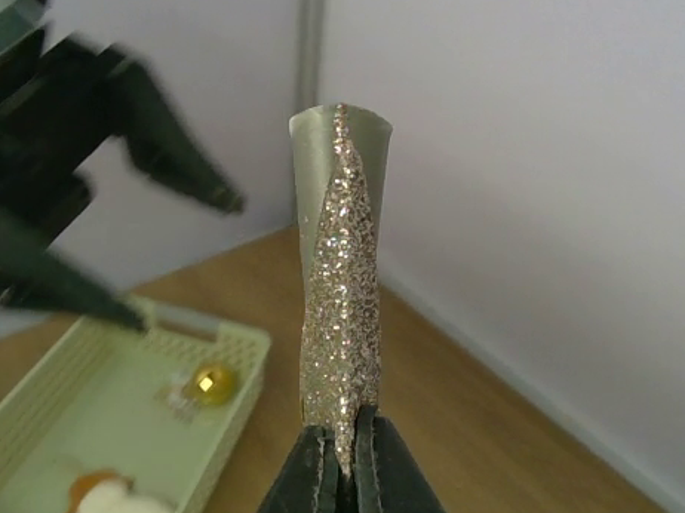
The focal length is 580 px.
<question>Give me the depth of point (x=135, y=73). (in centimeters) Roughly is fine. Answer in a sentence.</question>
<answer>The camera sees point (x=135, y=73) at a depth of 25 centimeters.</answer>
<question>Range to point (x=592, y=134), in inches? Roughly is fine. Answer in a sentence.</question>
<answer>The z-distance from the camera to point (x=592, y=134) is 22 inches.</answer>
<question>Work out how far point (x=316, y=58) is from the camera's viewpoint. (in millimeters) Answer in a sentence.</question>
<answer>The distance from the camera to point (x=316, y=58) is 841 millimeters.</answer>
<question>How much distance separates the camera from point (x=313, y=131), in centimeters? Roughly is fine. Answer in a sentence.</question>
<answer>The estimated depth of point (x=313, y=131) from the camera is 11 centimeters.</answer>
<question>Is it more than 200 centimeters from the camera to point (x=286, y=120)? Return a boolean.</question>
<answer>false</answer>
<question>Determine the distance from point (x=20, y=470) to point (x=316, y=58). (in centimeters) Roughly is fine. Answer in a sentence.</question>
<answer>The 3D distance between point (x=20, y=470) and point (x=316, y=58) comes to 63 centimeters.</answer>
